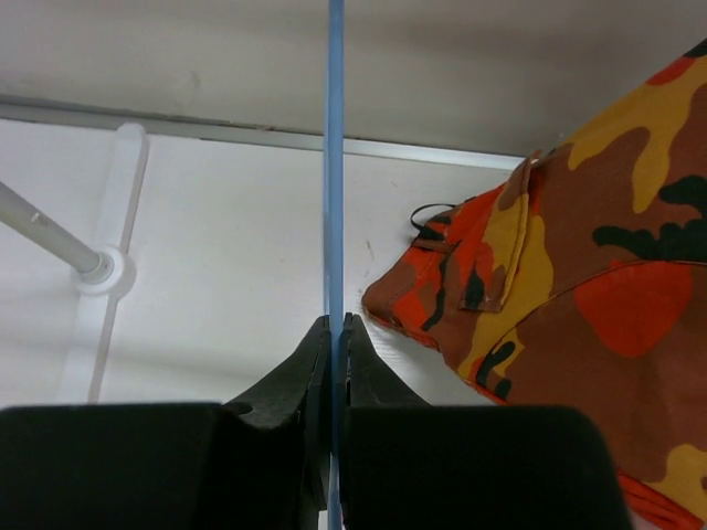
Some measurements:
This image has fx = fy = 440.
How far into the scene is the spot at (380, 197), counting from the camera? 50.5 cm, roughly.
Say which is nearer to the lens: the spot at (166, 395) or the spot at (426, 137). the spot at (166, 395)
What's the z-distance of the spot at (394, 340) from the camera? Somewhere near 44.4 cm.
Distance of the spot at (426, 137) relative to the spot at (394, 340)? Best guess: 26.1 cm.
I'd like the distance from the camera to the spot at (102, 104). Its depth is about 56.4 cm.
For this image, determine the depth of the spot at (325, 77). That's 48.0 cm.
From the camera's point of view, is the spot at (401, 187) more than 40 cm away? Yes.
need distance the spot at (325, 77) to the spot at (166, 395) I get 37.4 cm.
